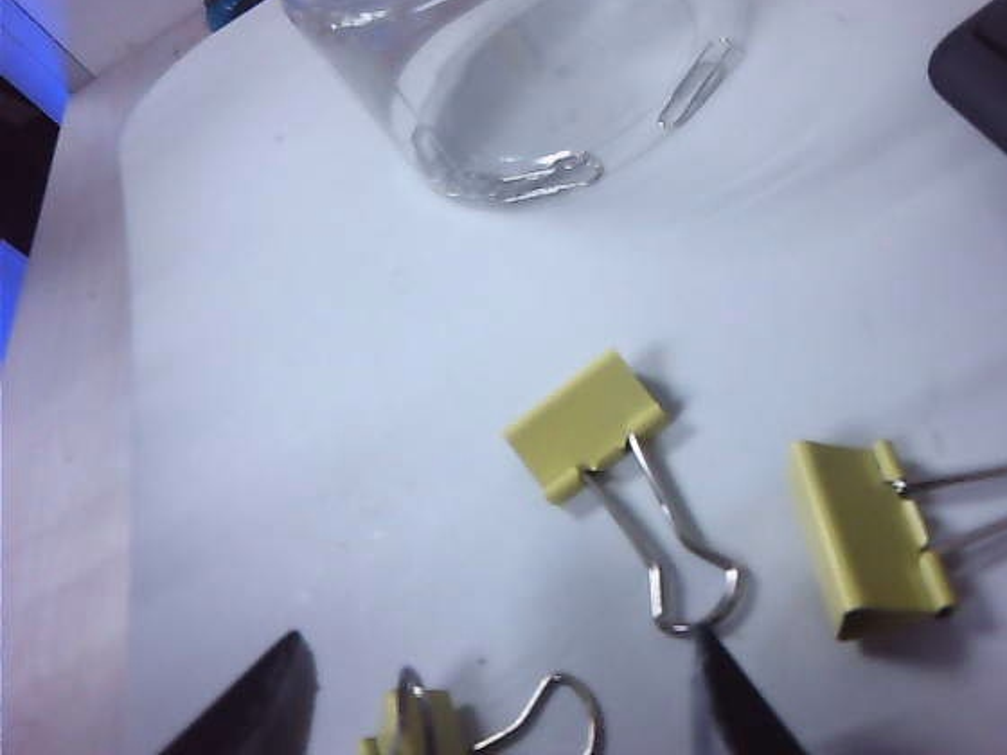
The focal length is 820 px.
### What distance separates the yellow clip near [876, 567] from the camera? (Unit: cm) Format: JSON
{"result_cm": 10.8}

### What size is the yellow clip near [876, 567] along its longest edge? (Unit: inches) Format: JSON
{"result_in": 1.0}

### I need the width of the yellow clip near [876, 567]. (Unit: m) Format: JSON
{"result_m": 0.016}

